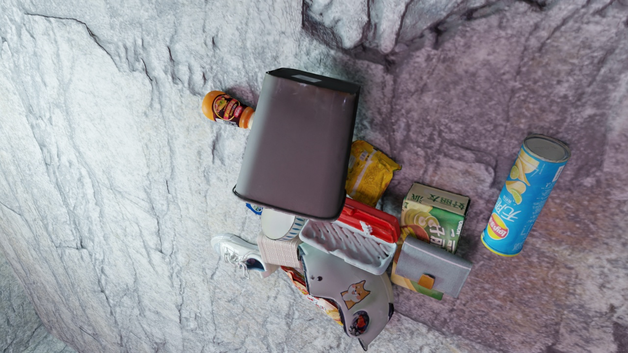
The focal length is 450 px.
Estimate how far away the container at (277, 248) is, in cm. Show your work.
Edges: (257, 236), (301, 242)
Physical size across the view ≈ 11.0 cm
Apparent size = √((301 - 257)² + (242 - 236)²) = 44 px
Distance from the camera = focal length · physical size / apparent size = 450 · 11.0 / 44 = 112.5 cm
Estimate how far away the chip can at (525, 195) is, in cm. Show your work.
Edges: (552, 138), (492, 252)
Physical size across the view ≈ 21.4 cm
Apparent size = √((552 - 492)² + (252 - 138)²) = 129 px
Distance from the camera = focal length · physical size / apparent size = 450 · 21.4 / 129 = 74.7 cm
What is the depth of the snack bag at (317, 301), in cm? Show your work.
Edges: (281, 266), (341, 320)
Physical size across the view ≈ 20.4 cm
Apparent size = √((341 - 281)² + (320 - 266)²) = 81 px
Distance from the camera = focal length · physical size / apparent size = 450 · 20.4 / 81 = 113.3 cm
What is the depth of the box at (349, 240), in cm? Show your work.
Edges: (305, 222), (391, 259)
Physical size across the view ≈ 18.5 cm
Apparent size = √((391 - 305)² + (259 - 222)²) = 94 px
Distance from the camera = focal length · physical size / apparent size = 450 · 18.5 / 94 = 88.6 cm
